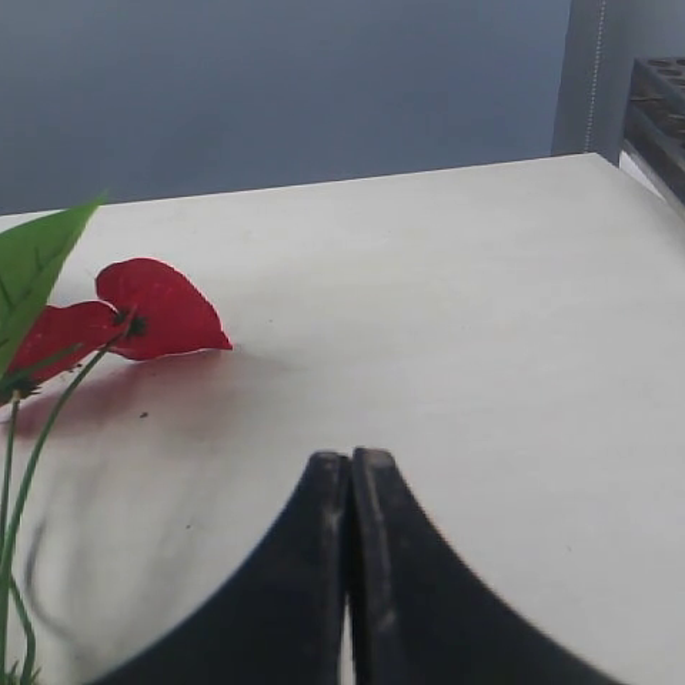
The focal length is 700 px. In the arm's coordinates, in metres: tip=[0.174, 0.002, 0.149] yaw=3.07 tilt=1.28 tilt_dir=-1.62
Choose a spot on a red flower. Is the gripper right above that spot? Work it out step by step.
Red flower: at (171, 320)
Where the gripper would land: below the image
Error right in the image ≈ -0.115 m
Error up in the image ≈ 0.254 m
Image right, in the arm's axes = (cos(yaw), sin(yaw)) = (cos(3.07), sin(3.07)) = (-0.997, 0.072)
Image up, in the arm's axes = (-sin(yaw), cos(yaw)) = (-0.072, -0.997)
Move = error right · image right + error up · image up = -0.115 · (-0.997, 0.072) + 0.254 · (-0.072, -0.997) = (0.096, -0.262) m
Target = tip + move = (0.174, 0.002) + (0.096, -0.262) = (0.270, -0.260) m
Length of the move = √(0.096² + (-0.262)²) = 0.279 m
Lined up (within 0.02 m)? 0.279 ≥ 0.02, so no
